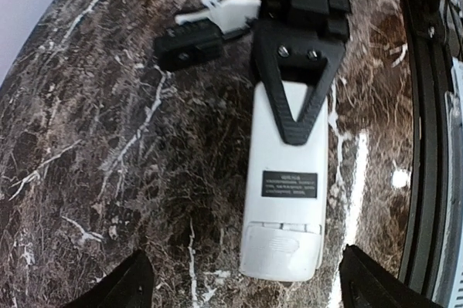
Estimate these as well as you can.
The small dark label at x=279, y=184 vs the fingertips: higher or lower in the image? Higher.
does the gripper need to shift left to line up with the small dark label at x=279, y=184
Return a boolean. False
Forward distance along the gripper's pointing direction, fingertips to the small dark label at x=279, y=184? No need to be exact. 0.07 m.
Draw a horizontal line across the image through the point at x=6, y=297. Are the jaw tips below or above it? Above.
